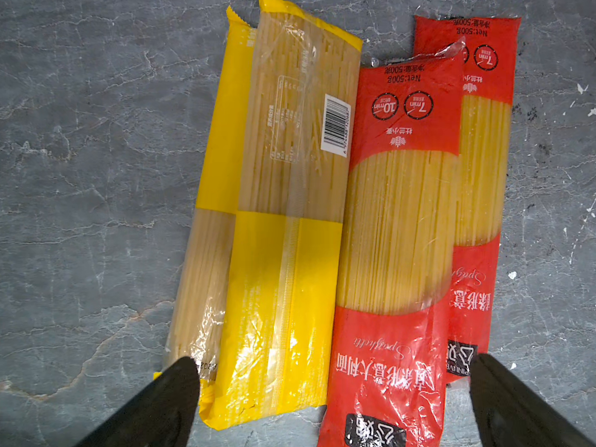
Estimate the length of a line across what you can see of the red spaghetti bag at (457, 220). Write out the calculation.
Actual size ~ 26.7 cm
Edges: (449, 380), (468, 18)
Apparent size = sqrt((468 - 449)**2 + (380 - 18)**2) = 362 px
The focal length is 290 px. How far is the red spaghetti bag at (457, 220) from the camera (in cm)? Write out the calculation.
Depth = focal length * actual size / apparent size = 290 * 26.7 / 362 = 21.4 cm
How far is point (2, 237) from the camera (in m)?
0.216
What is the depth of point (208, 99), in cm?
23.9
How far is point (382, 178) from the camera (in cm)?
21.1
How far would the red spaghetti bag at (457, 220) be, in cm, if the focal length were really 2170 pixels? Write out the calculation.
Depth = focal length * actual size / apparent size = 2170 * 26.7 / 362 = 160.1 cm
